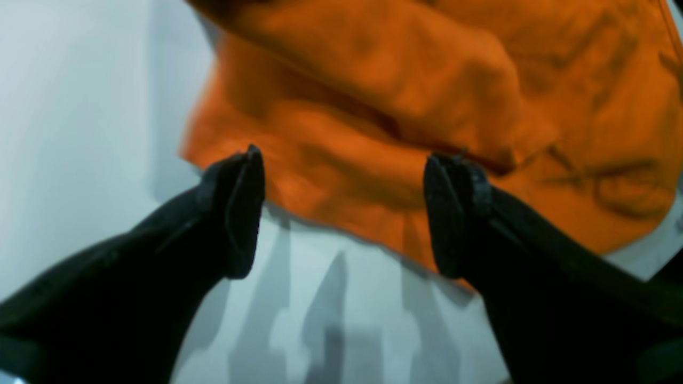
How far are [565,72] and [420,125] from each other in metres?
0.122

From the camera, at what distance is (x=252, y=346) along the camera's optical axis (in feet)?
0.582

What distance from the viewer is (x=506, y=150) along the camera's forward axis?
190 millimetres

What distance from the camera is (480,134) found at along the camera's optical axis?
0.189 m

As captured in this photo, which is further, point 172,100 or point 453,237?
point 172,100

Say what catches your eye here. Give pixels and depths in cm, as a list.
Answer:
- shirt (427, 96): 17.6 cm

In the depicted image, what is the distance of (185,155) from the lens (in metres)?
0.164

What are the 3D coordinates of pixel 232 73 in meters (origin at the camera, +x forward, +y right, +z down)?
(0.162, -0.065, -0.068)

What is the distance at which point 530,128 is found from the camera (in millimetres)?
200

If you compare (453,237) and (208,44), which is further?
(208,44)

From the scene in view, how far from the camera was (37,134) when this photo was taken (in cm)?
15.4

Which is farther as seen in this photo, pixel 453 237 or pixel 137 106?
pixel 137 106

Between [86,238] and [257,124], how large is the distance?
0.115 metres

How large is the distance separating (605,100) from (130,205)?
323mm

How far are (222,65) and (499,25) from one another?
18.3 centimetres

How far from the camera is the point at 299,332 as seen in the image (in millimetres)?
182

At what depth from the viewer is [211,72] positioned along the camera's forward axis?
0.166 m

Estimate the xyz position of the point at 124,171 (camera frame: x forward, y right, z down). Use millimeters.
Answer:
(162, -126, -13)
